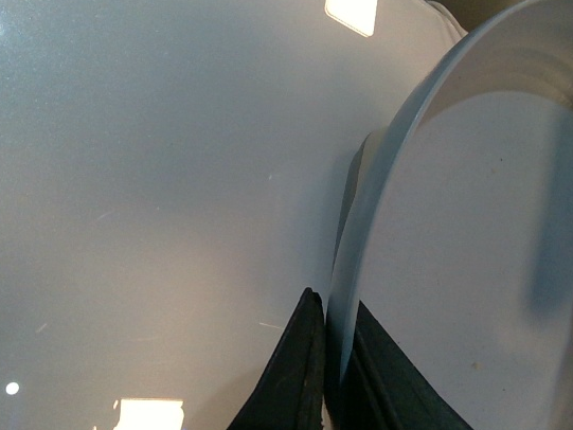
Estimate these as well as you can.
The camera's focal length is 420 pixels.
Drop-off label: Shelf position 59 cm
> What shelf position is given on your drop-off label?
The label gives the shelf position as 59 cm.
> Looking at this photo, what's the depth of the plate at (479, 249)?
It's 138 millimetres away.
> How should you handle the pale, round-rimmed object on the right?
Grip it gently but securely by its rim and keep it level as you move it.
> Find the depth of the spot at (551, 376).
Approximately 166 millimetres.
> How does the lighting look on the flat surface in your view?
The surface is shiny, with bright, overexposed reflections near the top and bottom of the image.
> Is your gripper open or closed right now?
Closed on the rim
